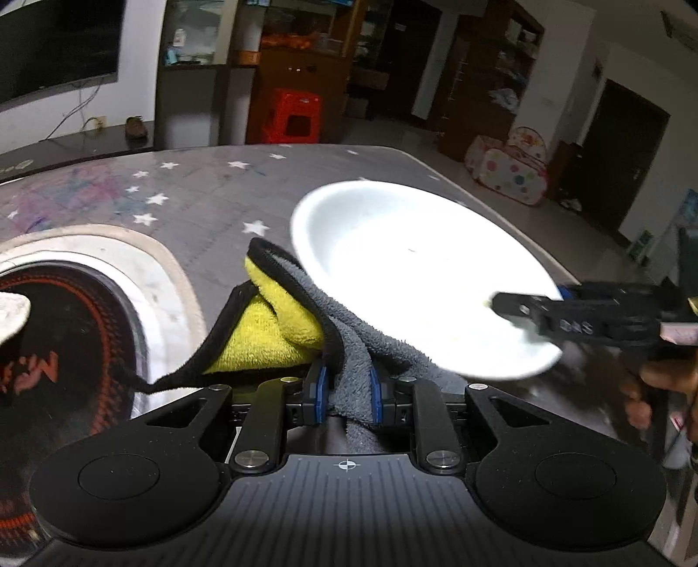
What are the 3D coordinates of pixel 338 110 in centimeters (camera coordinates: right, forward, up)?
(-7.4, 226.0, 134.8)

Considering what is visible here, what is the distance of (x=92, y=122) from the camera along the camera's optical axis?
4.544 ft

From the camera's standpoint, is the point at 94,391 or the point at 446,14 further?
the point at 446,14

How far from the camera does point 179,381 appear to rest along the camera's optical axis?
0.145 meters

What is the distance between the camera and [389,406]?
94 mm

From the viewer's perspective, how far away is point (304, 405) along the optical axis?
3.73 inches

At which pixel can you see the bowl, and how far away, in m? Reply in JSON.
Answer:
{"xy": [418, 279], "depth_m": 0.268}

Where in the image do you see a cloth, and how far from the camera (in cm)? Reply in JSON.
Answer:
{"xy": [305, 331], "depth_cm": 14.7}

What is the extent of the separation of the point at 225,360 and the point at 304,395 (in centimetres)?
6.5

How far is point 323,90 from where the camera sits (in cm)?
209.6

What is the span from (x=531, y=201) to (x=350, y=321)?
3.380 m

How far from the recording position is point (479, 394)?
88mm

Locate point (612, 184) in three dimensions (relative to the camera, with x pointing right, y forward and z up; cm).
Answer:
(359.8, 318.9, 137.3)

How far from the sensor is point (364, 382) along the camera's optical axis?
0.127 meters

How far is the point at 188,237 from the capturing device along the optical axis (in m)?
0.253

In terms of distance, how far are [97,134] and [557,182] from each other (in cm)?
469.6

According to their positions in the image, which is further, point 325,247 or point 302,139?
point 302,139

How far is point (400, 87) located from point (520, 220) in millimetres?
3074

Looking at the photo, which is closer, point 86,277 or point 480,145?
point 86,277
